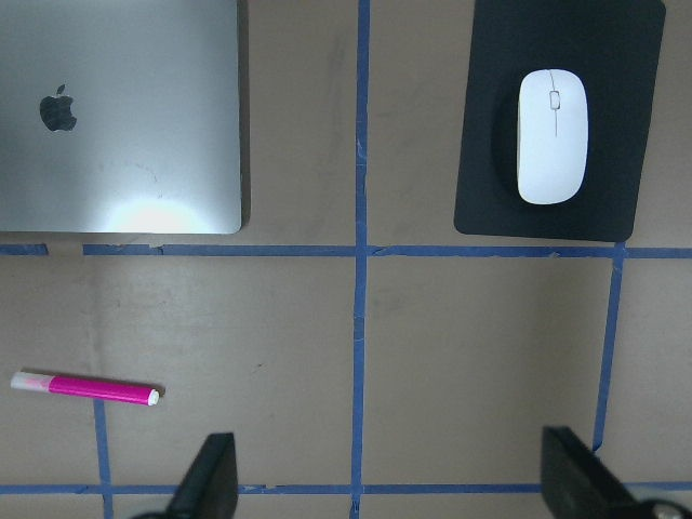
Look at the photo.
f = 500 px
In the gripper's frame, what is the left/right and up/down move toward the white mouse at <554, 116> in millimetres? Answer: 157 right and 153 up
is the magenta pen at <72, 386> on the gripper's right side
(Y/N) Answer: N
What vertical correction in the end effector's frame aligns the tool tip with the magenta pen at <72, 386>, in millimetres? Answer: 87 down
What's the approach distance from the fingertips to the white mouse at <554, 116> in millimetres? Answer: 267
